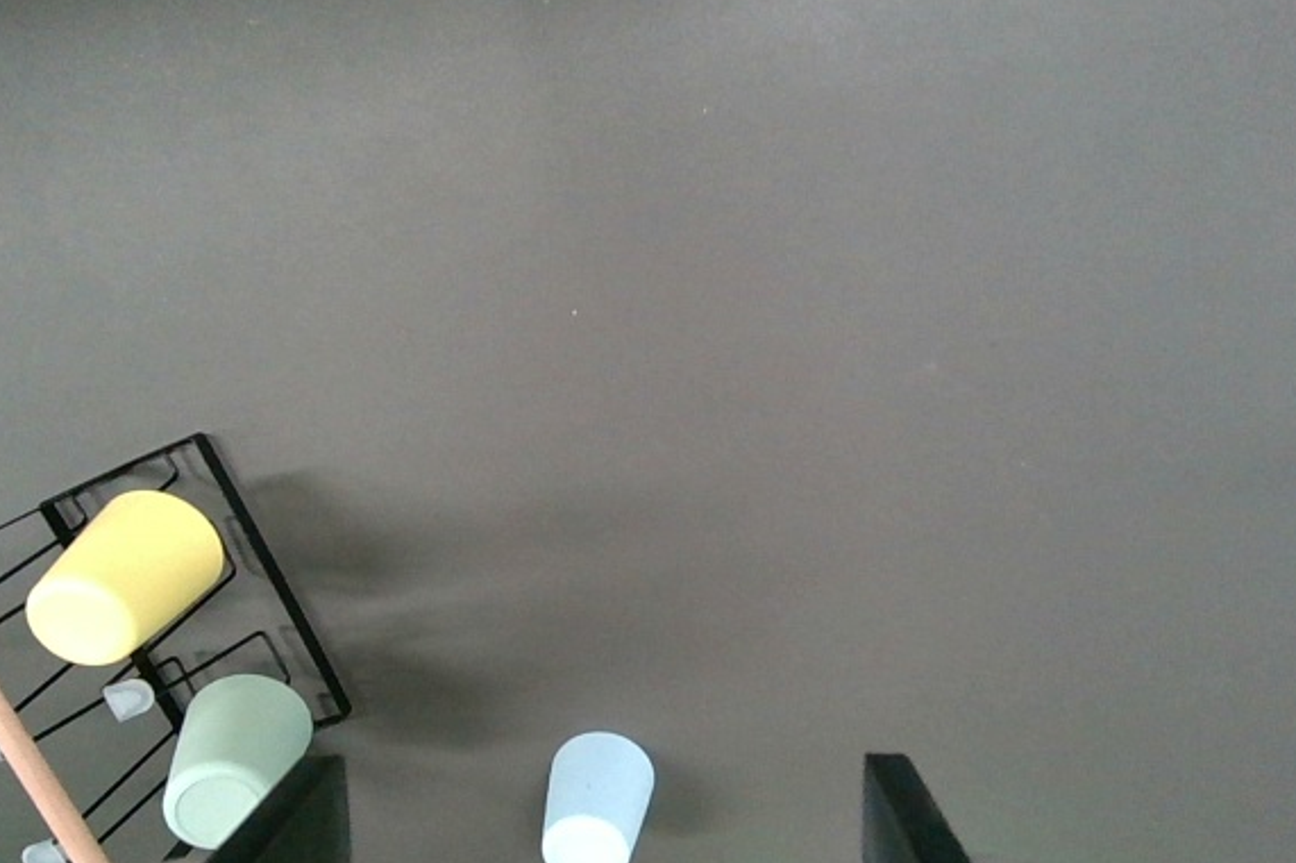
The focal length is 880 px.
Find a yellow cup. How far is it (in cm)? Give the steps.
Location: (148, 553)
Opposite edges: (52, 651), (193, 510)
Apparent span = √((193 − 52)² + (651 − 510)²) = 199 px
Real span ≈ 10.8 cm
Distance = focal length × real span / apparent span = 880 × 10.8 / 199 = 47.8 cm
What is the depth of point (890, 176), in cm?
50.9
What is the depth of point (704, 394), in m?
0.557
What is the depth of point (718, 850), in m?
0.663
